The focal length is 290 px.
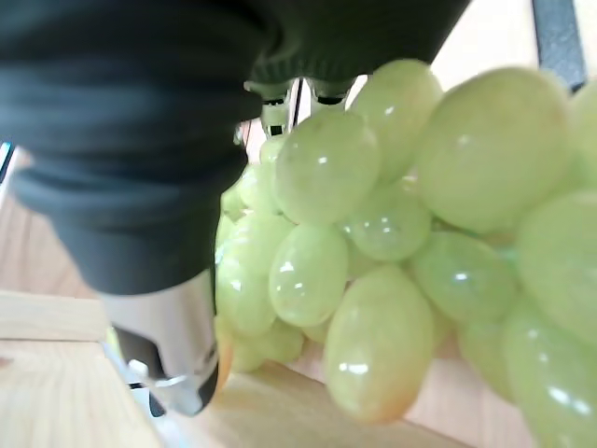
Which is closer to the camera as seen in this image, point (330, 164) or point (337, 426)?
point (330, 164)

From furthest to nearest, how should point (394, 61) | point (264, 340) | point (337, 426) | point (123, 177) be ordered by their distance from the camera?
point (264, 340)
point (337, 426)
point (394, 61)
point (123, 177)

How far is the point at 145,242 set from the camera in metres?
0.054

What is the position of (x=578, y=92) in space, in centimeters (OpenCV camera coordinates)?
(6.4, -3.1, 6.3)

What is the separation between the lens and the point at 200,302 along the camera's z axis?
67 millimetres

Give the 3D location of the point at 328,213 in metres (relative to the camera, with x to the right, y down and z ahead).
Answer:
(0.013, -0.007, 0.085)

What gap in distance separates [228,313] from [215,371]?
1.23 inches

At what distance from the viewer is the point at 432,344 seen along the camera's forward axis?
85mm

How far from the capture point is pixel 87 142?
4.3 centimetres

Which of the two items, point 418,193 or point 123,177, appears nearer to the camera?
point 123,177

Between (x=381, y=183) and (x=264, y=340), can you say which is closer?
(x=381, y=183)

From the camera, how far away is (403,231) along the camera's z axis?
0.276 ft

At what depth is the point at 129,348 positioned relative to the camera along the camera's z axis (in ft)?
0.223

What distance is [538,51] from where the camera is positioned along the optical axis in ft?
0.405

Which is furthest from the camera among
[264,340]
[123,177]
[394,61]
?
[264,340]

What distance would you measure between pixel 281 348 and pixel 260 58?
0.111 metres

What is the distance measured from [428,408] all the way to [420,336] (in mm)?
45

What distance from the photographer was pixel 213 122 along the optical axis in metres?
0.049

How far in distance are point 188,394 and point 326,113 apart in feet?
0.270

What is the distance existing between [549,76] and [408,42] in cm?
3.0

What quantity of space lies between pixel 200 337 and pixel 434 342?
7.5 cm

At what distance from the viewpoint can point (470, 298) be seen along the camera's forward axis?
7.7 cm

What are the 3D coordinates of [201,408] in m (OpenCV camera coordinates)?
(-0.023, 0.047, 0.082)
